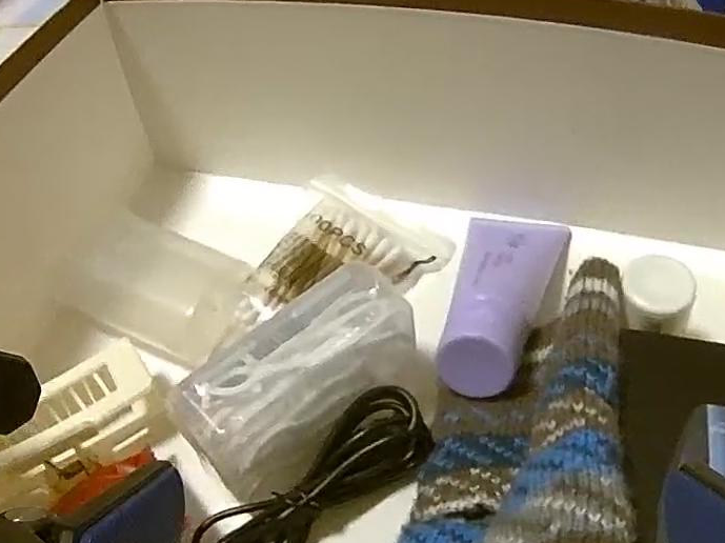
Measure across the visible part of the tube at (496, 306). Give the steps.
Real span ≈ 3.0 cm
Endpoints: (453, 296), (535, 316)
Span in pixels = √((535 − 453)² + (316 − 296)²) = 84 px
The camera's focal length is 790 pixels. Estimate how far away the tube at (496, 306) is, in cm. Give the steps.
Depth = focal length × real span / span in pixels = 790 × 3.0 / 84 = 28.2 cm
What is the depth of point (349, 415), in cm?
26.2
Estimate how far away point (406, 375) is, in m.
0.27
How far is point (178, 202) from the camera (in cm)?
38.3
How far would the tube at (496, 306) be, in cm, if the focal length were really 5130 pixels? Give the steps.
Depth = focal length × real span / span in pixels = 5130 × 3.0 / 84 = 183.2 cm
